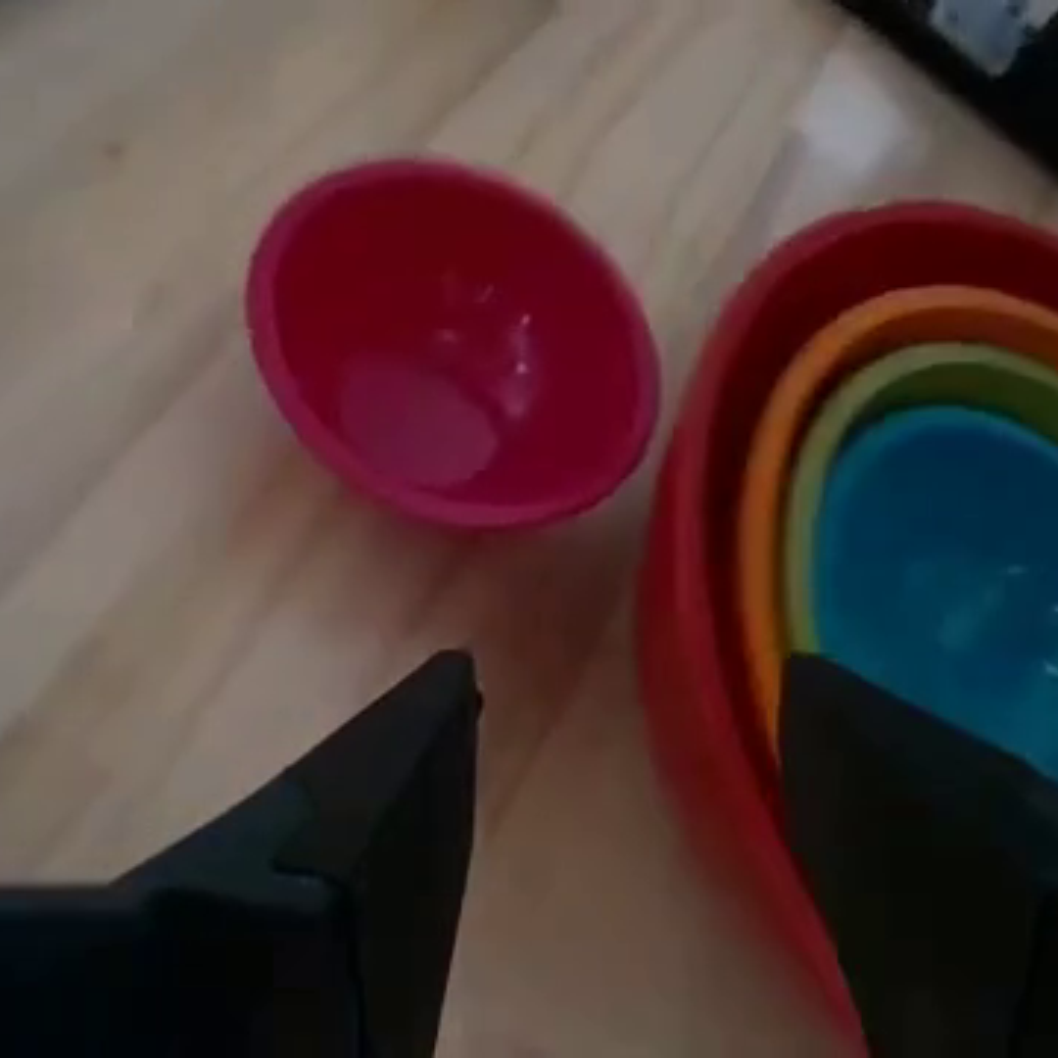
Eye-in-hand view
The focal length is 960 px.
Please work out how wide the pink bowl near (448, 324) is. 11.6 cm.
